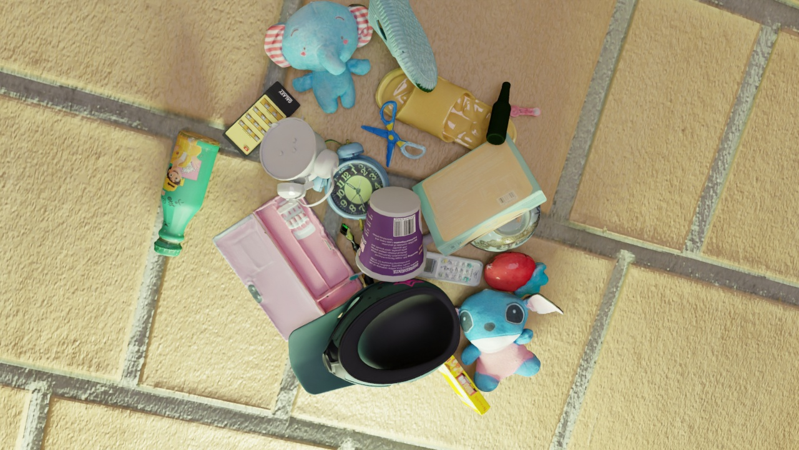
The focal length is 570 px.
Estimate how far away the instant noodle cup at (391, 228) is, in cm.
95.7
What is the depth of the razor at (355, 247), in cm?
104.0
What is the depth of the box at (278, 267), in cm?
102.2
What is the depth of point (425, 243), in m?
1.026
